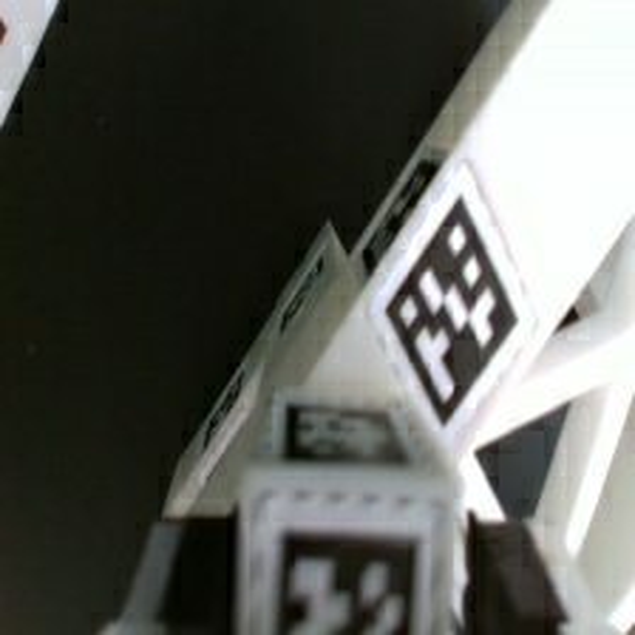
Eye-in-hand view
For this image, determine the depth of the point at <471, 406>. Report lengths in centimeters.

The camera is 9.4 cm from the point at <471, 406>.

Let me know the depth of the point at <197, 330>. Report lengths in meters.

About 0.195 m from the camera.

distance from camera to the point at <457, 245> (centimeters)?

9.0 cm from the camera.

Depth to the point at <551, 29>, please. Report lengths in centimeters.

8.5 cm or so.

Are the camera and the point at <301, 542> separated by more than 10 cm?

nope

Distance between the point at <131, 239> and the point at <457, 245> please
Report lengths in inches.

About 5.8 in, straight-line.

